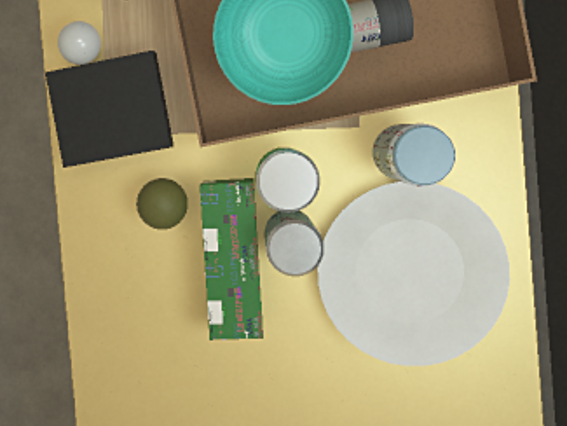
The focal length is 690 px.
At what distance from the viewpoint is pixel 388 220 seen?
0.93 metres

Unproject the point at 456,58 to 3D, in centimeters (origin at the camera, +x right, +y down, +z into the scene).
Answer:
(21.8, -19.8, 91.4)

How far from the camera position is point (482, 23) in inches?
35.83

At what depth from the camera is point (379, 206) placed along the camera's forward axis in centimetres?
92.2

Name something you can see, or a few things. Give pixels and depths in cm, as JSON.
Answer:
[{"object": "plate", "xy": [414, 273], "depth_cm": 94.3}, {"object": "ball", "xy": [79, 42], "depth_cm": 83.7}, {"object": "can", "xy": [293, 243], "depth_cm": 81.2}, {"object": "box", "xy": [109, 109], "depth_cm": 86.9}]

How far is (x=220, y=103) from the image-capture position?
90.7 centimetres

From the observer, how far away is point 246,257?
864mm

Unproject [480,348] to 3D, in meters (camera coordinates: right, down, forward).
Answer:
(0.249, 0.171, 0.962)

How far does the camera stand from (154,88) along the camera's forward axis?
869 millimetres

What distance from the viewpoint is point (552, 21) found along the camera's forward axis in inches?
55.13

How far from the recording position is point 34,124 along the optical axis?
1499 millimetres
